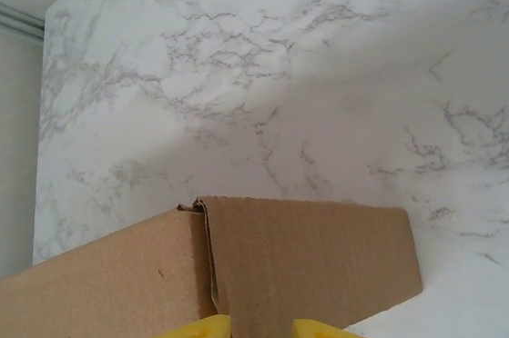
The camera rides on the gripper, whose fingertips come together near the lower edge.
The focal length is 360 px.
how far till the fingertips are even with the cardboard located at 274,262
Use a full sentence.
Along the gripper's pointing direction, the cardboard located at 274,262 lies ahead of the fingertips by 1.1 inches.
